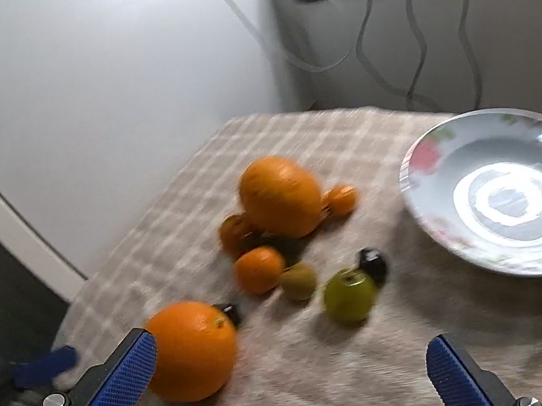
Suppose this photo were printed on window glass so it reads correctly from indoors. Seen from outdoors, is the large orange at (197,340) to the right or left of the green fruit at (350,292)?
right
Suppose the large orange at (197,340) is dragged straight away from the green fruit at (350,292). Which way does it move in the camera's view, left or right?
left
